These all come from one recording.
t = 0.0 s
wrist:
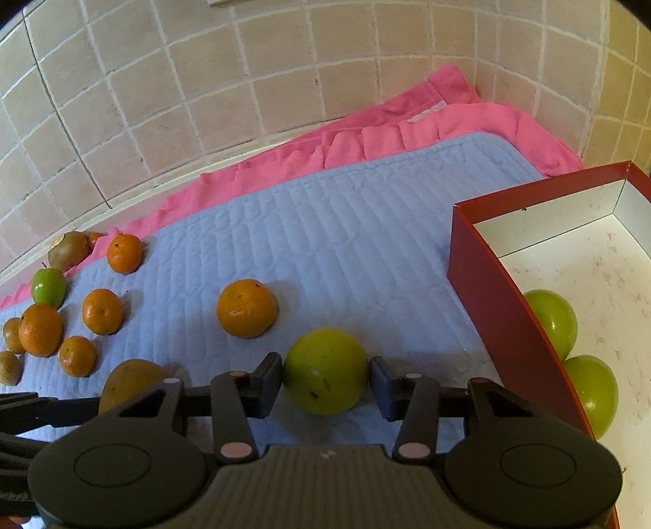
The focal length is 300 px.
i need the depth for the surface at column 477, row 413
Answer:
69mm or so.
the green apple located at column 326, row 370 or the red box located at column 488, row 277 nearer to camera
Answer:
The green apple is the nearer one.
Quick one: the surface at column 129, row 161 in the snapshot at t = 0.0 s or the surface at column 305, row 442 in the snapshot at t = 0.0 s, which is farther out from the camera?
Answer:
The surface at column 129, row 161 in the snapshot at t = 0.0 s.
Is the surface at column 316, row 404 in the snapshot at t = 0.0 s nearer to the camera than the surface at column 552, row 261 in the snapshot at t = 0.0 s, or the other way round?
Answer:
Pretty sure it's the surface at column 316, row 404 in the snapshot at t = 0.0 s.
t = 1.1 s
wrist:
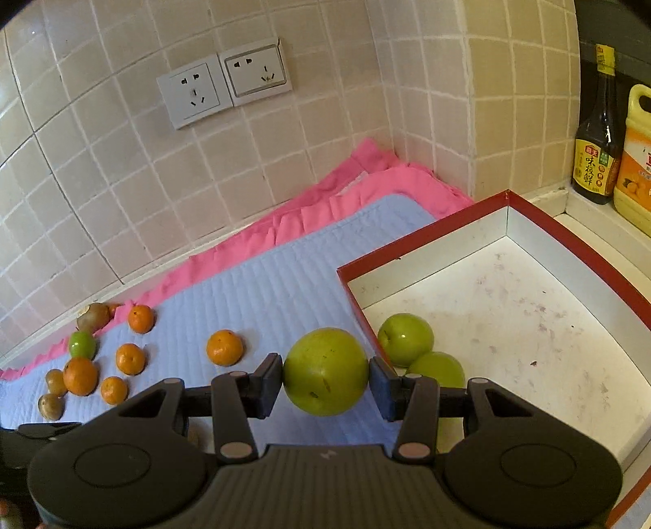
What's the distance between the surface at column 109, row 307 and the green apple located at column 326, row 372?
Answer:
That's roughly 490mm.
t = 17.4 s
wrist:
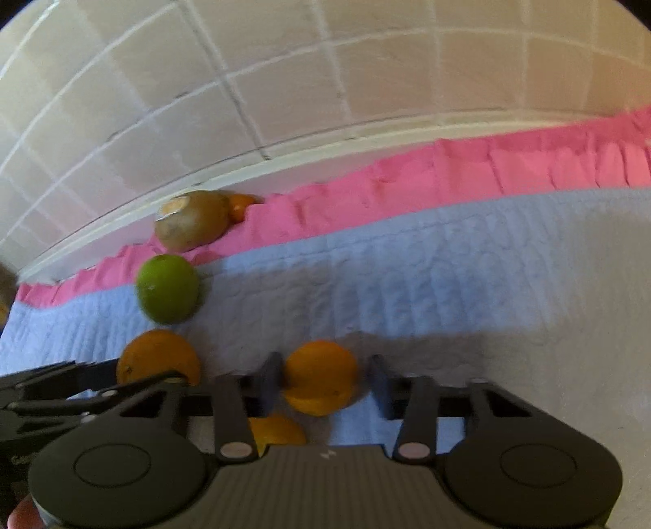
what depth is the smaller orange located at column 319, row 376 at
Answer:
It's about 141mm away.
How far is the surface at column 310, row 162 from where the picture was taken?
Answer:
Around 233mm.
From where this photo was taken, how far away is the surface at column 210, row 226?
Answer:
I'd estimate 229mm.
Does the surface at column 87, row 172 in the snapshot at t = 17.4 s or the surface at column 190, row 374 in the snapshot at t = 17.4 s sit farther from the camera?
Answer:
the surface at column 87, row 172 in the snapshot at t = 17.4 s
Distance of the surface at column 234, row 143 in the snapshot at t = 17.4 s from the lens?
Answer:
Its depth is about 224mm.
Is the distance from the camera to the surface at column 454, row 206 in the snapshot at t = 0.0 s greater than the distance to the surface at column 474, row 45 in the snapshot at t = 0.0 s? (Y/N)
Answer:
N.
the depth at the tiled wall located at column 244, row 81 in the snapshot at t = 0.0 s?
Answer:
That's 268mm.
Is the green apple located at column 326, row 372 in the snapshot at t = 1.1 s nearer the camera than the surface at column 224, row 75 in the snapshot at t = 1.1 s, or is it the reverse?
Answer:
The green apple located at column 326, row 372 in the snapshot at t = 1.1 s is nearer.
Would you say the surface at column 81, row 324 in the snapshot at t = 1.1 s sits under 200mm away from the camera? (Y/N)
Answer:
N.
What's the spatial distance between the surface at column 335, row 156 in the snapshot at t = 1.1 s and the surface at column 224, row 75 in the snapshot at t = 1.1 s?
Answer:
It comes to 220mm.
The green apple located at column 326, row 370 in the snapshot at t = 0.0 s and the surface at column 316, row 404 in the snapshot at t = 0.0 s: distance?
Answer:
Around 17mm.
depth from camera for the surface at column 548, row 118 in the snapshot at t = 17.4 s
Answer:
That's 184mm.
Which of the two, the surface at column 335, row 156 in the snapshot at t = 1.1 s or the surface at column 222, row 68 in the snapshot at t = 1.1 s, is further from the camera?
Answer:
The surface at column 335, row 156 in the snapshot at t = 1.1 s lies farther out.
